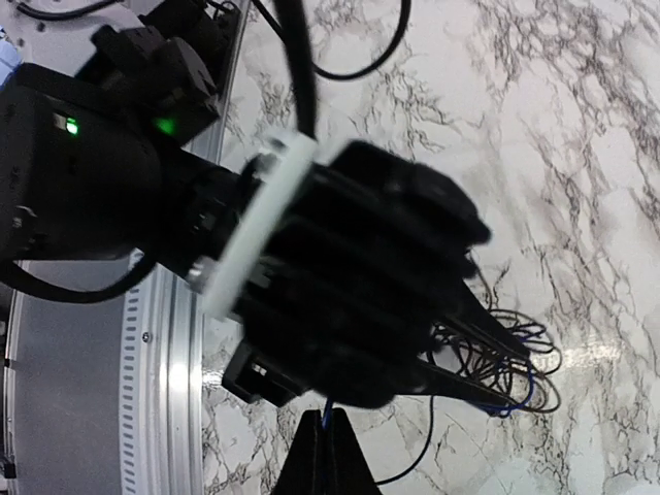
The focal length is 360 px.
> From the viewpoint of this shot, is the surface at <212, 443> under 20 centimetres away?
No
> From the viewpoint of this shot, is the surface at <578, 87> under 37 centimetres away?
Yes
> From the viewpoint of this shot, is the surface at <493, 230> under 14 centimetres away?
No
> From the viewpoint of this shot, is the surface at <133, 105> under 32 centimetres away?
Yes
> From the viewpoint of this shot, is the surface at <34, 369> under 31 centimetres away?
No
